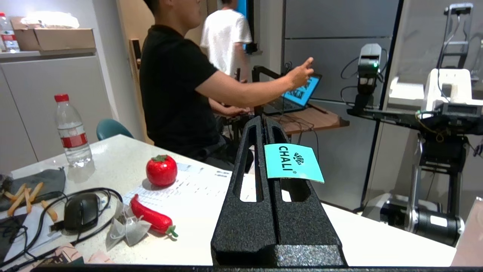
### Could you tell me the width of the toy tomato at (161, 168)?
7.2cm

